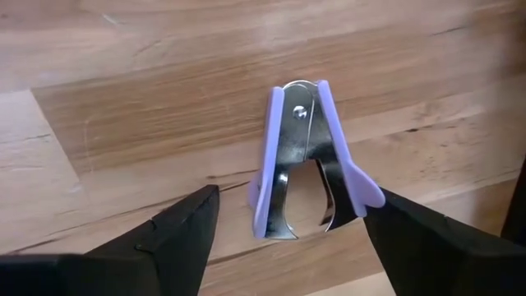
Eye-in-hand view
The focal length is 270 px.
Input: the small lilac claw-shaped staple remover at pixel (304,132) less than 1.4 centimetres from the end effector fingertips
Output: no
